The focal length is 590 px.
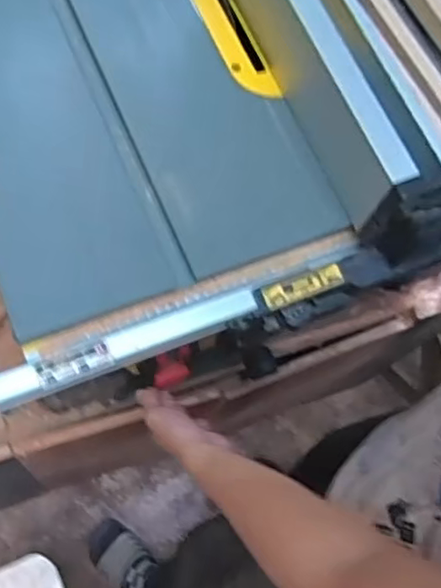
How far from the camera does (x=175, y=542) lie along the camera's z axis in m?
1.29

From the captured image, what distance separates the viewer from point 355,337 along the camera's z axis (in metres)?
0.96

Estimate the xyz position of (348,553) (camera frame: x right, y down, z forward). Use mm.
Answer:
(84, 177, 388)

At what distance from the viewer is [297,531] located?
42.9cm

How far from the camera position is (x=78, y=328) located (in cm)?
53.6

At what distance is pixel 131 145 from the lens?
62.4cm

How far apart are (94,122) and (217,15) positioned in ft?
0.60

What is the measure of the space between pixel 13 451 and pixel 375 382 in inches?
39.95

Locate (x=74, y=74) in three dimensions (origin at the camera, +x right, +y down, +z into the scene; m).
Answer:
(-0.159, -0.222, 0.648)

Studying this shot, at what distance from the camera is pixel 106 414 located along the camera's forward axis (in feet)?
2.72

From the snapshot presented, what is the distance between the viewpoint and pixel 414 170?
0.55 m

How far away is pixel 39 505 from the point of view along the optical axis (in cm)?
127.0

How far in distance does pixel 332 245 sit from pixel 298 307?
0.07 meters

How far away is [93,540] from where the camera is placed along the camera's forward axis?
124.5 centimetres

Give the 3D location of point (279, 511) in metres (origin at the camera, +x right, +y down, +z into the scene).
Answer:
(0.046, 0.178, 0.463)
